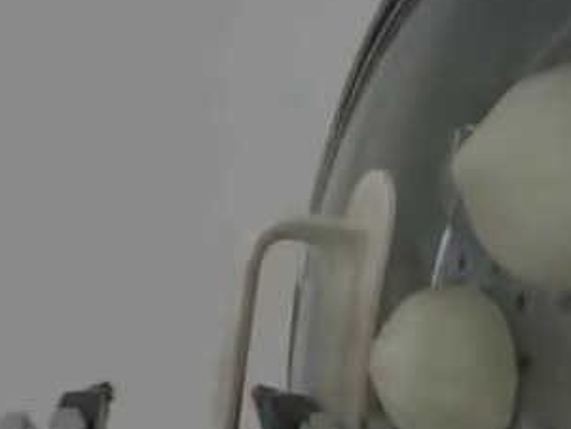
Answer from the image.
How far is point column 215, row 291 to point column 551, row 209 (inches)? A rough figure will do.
My estimate is 15in.
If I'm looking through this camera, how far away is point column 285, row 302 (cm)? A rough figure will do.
The depth is 57cm.
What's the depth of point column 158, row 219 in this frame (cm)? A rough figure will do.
Depth: 55cm.
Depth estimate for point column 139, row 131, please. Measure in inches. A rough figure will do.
About 22in.
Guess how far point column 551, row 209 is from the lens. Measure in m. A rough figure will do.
I'd estimate 0.22m.
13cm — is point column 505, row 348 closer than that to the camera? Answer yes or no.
No.
